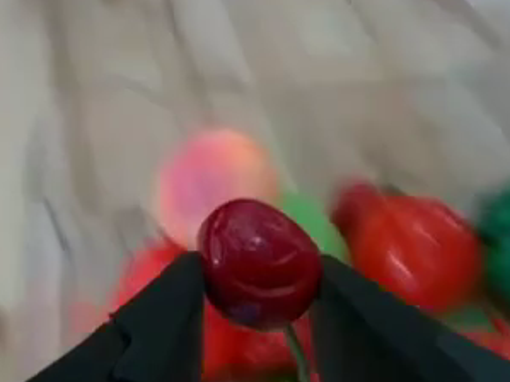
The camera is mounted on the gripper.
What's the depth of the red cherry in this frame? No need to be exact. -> 0.10 m
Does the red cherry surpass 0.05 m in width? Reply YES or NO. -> NO
